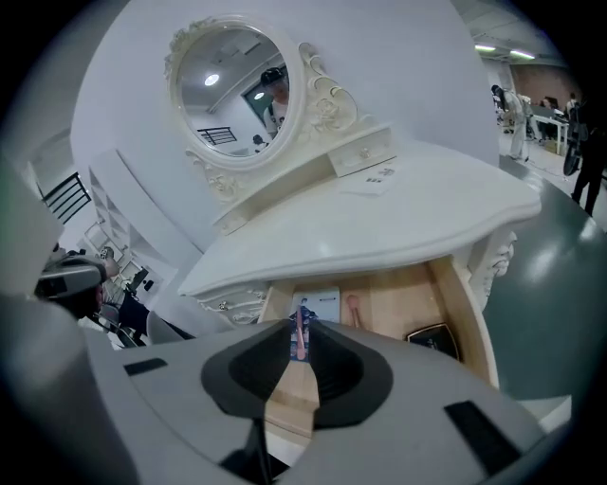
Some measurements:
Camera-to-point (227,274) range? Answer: around 30.4 centimetres
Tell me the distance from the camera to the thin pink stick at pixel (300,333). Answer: around 25.8 centimetres
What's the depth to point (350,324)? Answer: around 22.6 centimetres
